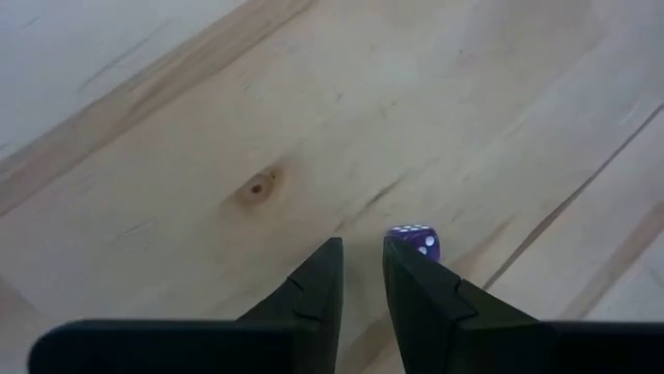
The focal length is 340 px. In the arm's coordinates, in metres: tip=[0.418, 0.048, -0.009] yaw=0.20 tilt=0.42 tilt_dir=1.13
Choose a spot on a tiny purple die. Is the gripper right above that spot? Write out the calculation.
Tiny purple die: at (418, 235)
Spot straight below the gripper: (360, 245)
Offset right in the picture ~ 0.021 m
Offset up in the picture ~ 0.003 m
Picture right, in the arm's axes = (cos(yaw), sin(yaw)) = (cos(0.20), sin(0.20)) = (0.980, 0.199)
Picture up, in the arm's axes = (-sin(yaw), cos(yaw)) = (-0.199, 0.980)
Move = offset right * picture right + offset up * picture up = 0.021 * (0.980, 0.199) + 0.003 * (-0.199, 0.980) = (0.020, 0.007) m
New position = tip + move = (0.418, 0.048) + (0.020, 0.007) = (0.438, 0.055) m
Distance to move = sqrt(0.020**2 + 0.007**2) = 0.021 m
Lined up (within 0.02 m)? 0.021 >= 0.02, so no
